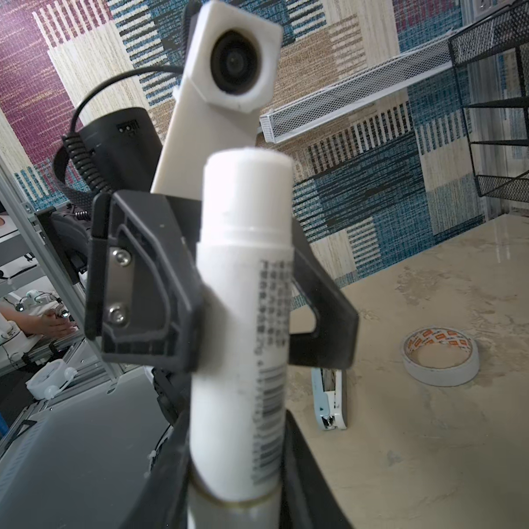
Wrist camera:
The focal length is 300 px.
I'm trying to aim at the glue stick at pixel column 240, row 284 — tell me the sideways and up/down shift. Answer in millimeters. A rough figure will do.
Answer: right: 2 mm; up: 56 mm
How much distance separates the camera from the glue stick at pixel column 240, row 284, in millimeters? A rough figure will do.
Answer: 61 mm
